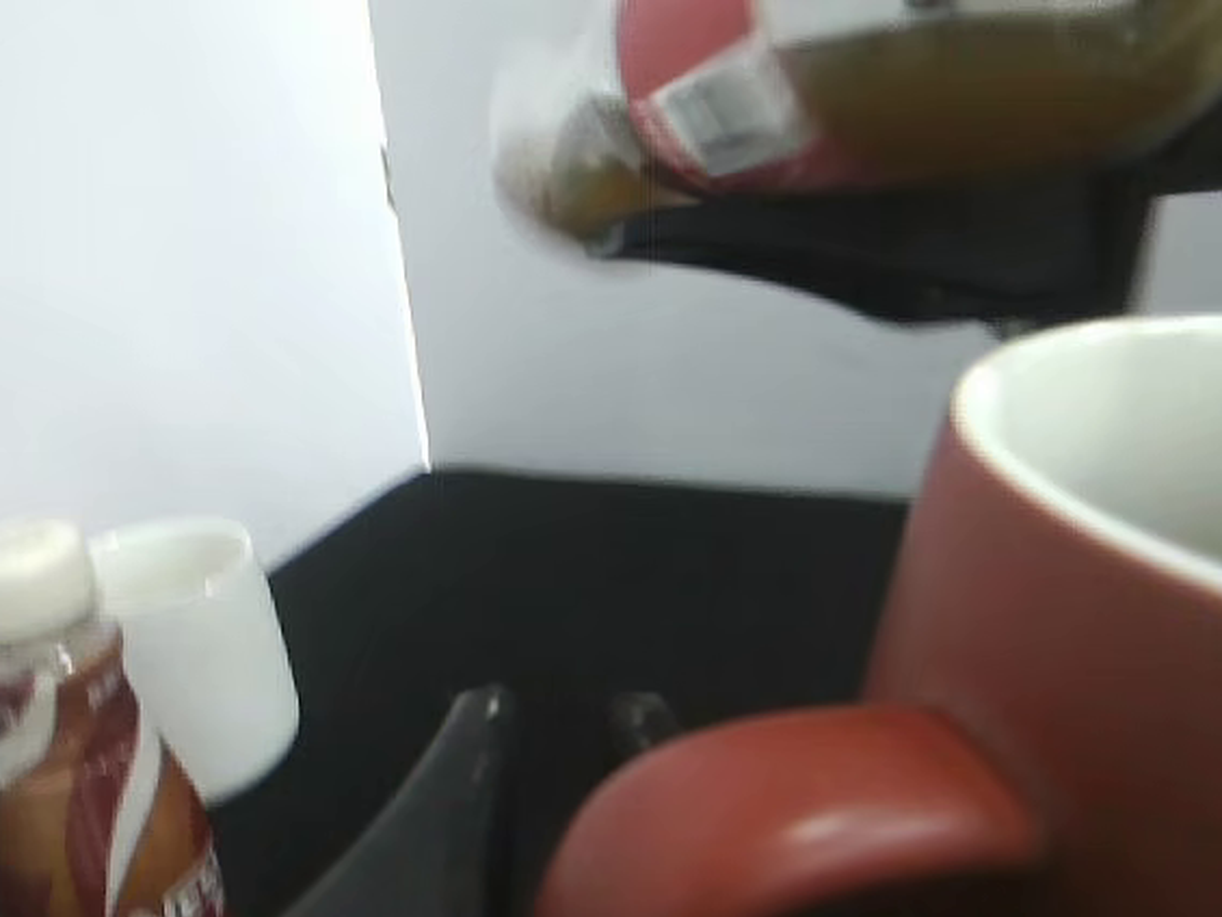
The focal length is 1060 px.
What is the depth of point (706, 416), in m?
0.679
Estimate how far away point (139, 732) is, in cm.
28.0
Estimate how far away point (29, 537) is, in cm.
26.8
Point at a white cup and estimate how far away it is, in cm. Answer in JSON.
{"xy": [238, 671], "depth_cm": 41.8}
